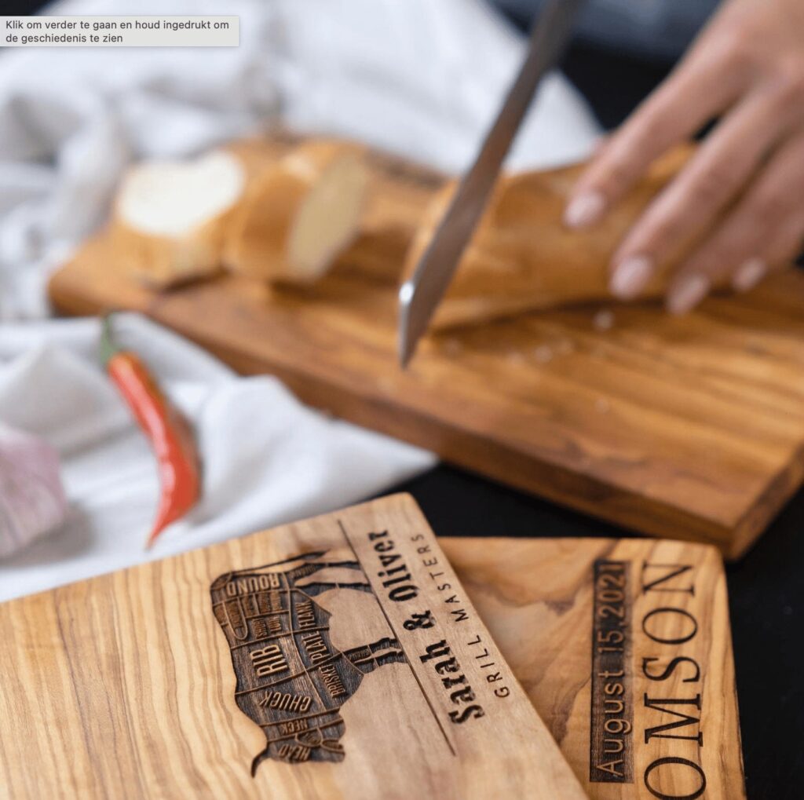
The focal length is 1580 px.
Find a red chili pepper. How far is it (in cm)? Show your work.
Pixel: (157, 432)
Opposite edges: (107, 315), (188, 510)
Size in pixels = √((188 - 107)² + (510 - 315)²) = 211 px
Actual size ≈ 8.4 cm
Depth = focal length · actual size / size in pixels = 1580 · 8.4 / 211 = 62.9 cm
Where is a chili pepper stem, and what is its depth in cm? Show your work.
Pixel: (107, 341)
Opposite edges: (107, 313), (107, 366)
Size in pixels = 366 - 313 = 53 px
Actual size ≈ 2.2 cm
Depth = focal length · actual size / size in pixels = 1580 · 2.2 / 53 = 65.6 cm
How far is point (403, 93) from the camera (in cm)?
88.4
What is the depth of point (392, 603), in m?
0.52
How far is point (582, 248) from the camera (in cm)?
69.5
